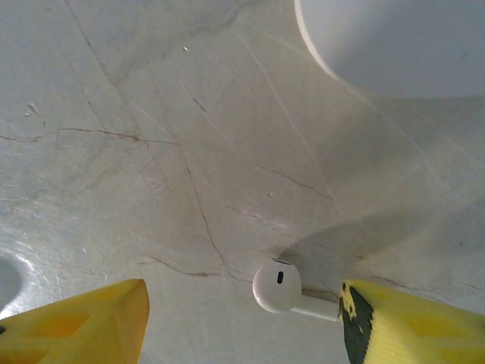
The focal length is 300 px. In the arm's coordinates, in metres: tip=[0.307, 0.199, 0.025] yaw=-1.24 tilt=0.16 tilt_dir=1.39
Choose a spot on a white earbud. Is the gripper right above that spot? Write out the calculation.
White earbud: at (276, 283)
Where the gripper would land: (248, 269)
Gap right in the image: about 0.010 m
Gap up in the image: about -0.002 m
Image right, in the arm's axes = (cos(yaw), sin(yaw)) = (cos(-1.24), sin(-1.24)) = (0.325, -0.946)
Image up, in the arm's axes = (-sin(yaw), cos(yaw)) = (0.946, 0.325)
Move = gap right * image right + gap up * image up = 0.010 * (0.325, -0.946) + (-0.002) * (0.946, 0.325) = (0.001, -0.010) m
Target = tip + move = (0.307, 0.199) + (0.001, -0.010) = (0.308, 0.189) m
Distance to move = sqrt(0.001^2 + (-0.010)^2) = 0.010 m
Lined up (within 0.02 m)? 0.010 < 0.02, so yes
